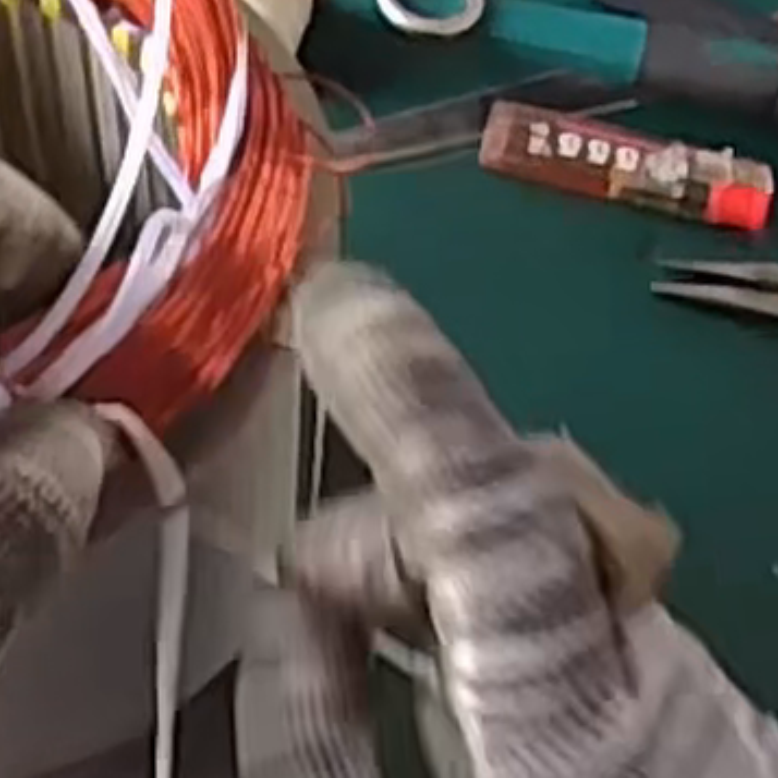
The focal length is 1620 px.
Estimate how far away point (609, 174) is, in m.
0.482
